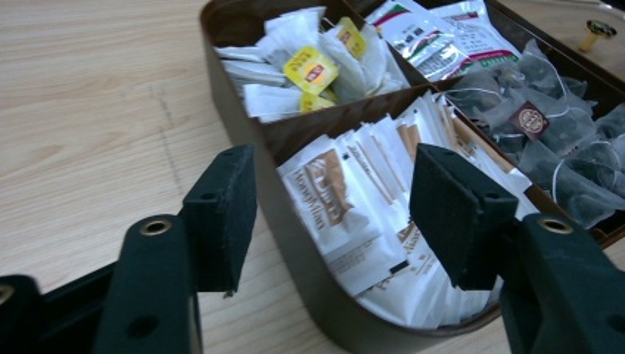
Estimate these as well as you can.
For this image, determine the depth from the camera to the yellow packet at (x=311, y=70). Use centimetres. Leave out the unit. 22
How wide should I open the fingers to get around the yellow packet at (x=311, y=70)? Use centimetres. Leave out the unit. 3
